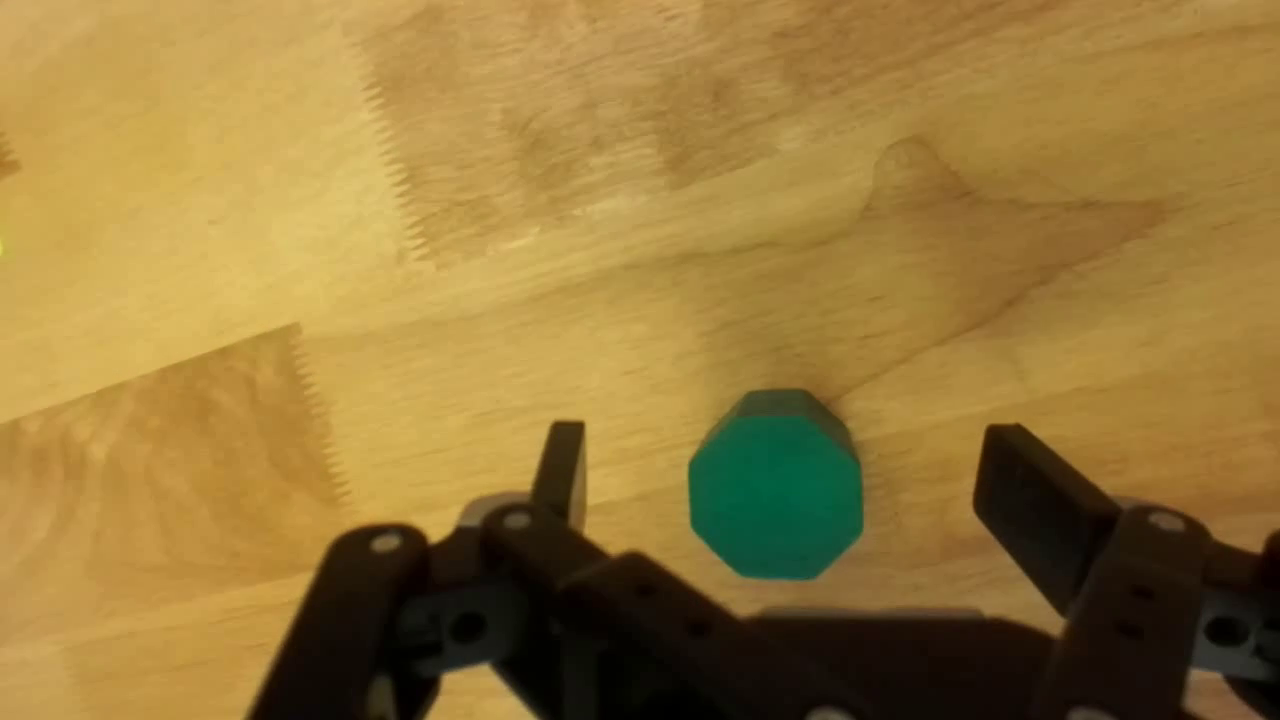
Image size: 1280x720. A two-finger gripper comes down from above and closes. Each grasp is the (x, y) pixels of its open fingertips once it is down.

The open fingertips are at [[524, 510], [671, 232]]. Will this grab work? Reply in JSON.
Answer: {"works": false, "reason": "misses"}

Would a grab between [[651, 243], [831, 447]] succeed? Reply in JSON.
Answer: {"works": false, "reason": "finger_hits_object"}

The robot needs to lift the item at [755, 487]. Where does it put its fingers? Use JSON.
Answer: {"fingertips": [[665, 443], [900, 492]]}

